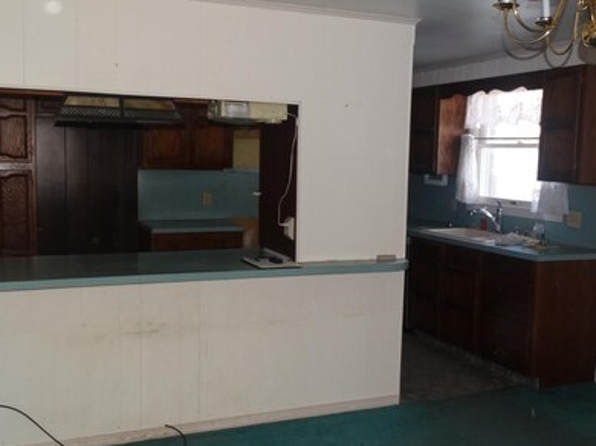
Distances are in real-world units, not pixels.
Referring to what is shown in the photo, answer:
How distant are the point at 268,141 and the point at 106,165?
2165mm

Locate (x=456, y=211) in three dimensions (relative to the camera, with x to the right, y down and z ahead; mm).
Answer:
(1397, -100, 5889)

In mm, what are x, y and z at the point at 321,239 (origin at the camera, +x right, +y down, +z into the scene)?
(134, 91, 3773)

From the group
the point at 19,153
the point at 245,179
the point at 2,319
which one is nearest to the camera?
the point at 2,319

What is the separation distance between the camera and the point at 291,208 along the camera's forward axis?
149 inches

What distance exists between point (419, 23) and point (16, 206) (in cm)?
347

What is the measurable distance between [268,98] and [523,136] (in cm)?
245

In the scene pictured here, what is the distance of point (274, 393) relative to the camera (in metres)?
3.72

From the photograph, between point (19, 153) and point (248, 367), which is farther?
point (19, 153)

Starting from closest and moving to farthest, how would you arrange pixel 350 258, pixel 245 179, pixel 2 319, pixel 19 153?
pixel 2 319 → pixel 350 258 → pixel 19 153 → pixel 245 179

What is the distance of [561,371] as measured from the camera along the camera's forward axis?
14.5 ft

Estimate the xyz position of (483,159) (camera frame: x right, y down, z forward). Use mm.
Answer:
(1548, -528, 5564)

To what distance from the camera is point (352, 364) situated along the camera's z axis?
3889 mm

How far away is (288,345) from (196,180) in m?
2.86

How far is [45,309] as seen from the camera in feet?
10.6

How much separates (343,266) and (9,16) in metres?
2.06

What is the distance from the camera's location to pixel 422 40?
4.55 m

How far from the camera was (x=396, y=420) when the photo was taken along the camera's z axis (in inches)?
148

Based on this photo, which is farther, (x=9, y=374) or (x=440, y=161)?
(x=440, y=161)

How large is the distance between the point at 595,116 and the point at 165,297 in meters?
3.02

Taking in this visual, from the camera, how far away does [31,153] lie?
17.7ft

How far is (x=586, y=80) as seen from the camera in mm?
4353

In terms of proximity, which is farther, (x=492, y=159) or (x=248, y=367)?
(x=492, y=159)
